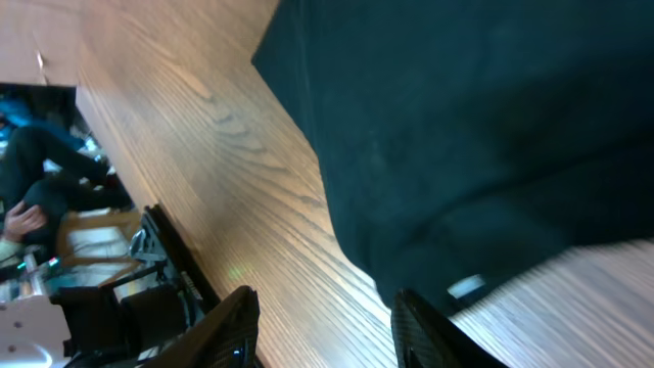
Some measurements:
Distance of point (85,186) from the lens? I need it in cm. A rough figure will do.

148 cm

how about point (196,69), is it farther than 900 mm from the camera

no

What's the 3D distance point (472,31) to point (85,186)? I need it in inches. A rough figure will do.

69 in

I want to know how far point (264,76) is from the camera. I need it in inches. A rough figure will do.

12 in

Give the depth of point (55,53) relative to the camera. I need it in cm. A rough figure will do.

63 cm

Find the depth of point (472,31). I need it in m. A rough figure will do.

0.18 m

